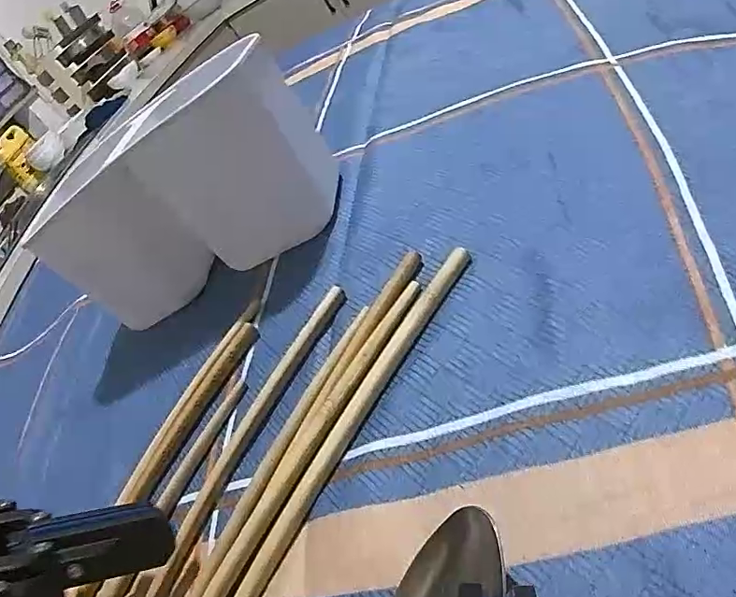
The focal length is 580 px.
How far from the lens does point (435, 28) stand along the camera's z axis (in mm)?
425

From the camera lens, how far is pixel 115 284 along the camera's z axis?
296 millimetres

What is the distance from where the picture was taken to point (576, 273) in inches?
7.10

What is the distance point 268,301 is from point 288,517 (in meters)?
0.12

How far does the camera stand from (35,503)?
0.29m

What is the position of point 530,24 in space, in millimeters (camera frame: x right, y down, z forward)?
(96, -192, 349)

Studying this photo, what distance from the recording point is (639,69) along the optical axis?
25.1 centimetres

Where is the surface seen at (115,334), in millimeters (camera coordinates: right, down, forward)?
(-164, 14, 349)

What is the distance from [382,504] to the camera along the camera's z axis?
16.0cm

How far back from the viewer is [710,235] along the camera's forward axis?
0.16 meters

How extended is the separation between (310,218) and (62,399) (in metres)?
0.21

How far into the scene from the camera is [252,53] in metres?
0.24

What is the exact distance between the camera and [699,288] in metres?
0.15

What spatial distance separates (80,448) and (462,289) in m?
0.23

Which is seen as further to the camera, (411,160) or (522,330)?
(411,160)

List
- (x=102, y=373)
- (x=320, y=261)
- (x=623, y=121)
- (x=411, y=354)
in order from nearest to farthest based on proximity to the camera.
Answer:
(x=411, y=354) → (x=623, y=121) → (x=320, y=261) → (x=102, y=373)

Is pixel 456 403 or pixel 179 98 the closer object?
pixel 456 403

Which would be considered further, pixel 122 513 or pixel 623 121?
pixel 623 121

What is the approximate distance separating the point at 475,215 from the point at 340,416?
0.319 ft

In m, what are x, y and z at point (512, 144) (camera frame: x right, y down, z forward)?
(0.062, -0.073, 0.251)

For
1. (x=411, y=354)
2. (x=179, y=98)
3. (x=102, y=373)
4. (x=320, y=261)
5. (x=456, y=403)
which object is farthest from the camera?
(x=102, y=373)

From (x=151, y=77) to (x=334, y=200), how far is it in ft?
5.45

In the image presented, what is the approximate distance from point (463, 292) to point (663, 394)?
0.08 metres
